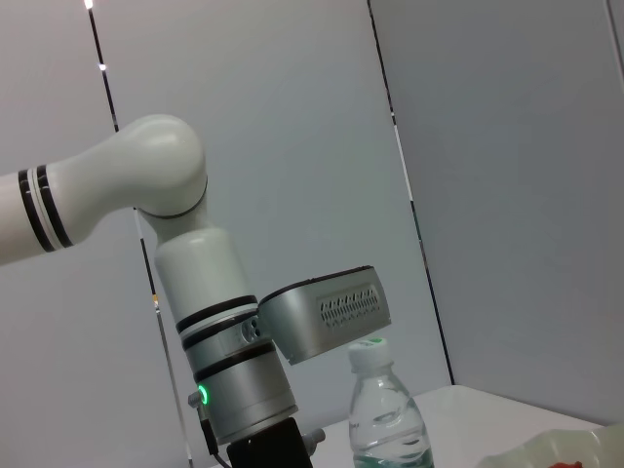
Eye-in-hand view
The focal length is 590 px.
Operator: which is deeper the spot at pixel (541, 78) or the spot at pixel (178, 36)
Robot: spot at pixel (178, 36)
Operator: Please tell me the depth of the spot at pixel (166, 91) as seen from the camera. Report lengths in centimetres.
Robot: 82.3
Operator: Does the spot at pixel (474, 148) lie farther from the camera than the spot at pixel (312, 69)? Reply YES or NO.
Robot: NO
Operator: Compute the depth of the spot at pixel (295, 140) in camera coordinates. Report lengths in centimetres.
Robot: 87.1
